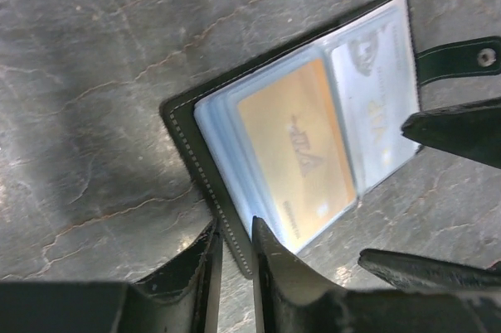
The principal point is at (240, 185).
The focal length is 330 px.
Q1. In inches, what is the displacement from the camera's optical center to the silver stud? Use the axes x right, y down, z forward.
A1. (5.4, -2.8, 7.0)

